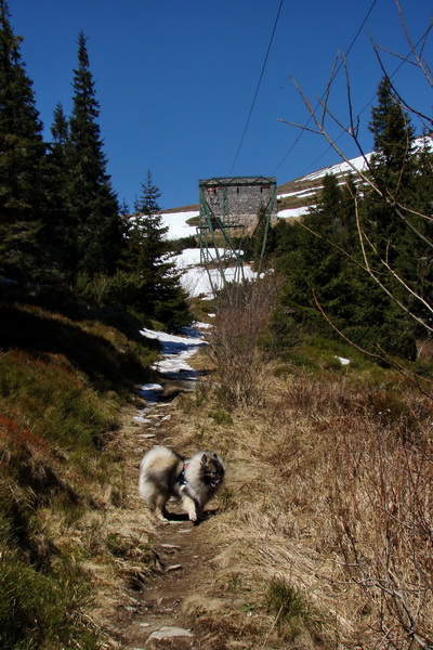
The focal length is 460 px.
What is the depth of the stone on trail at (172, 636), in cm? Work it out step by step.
Opposite edges: (149, 635), (193, 636)
Actual size ≈ 27.8 cm
Size in the image = √((193 − 149)² + (636 − 635)²) = 44 px
Depth = focal length × actual size / size in the image = 460 × 27.8 / 44 = 290.6 cm
